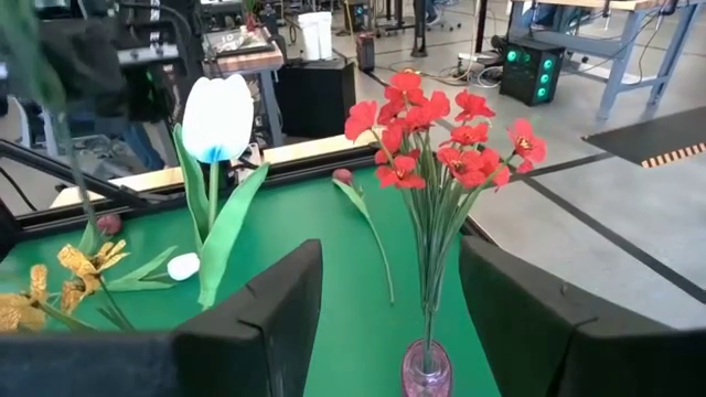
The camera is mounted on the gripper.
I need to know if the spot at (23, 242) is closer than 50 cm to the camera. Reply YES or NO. NO
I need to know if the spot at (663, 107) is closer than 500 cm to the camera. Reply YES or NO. YES
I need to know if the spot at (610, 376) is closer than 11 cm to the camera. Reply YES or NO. YES
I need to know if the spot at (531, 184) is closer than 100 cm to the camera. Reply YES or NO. NO
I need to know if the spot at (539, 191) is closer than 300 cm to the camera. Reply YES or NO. YES
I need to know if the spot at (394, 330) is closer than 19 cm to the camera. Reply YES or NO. NO
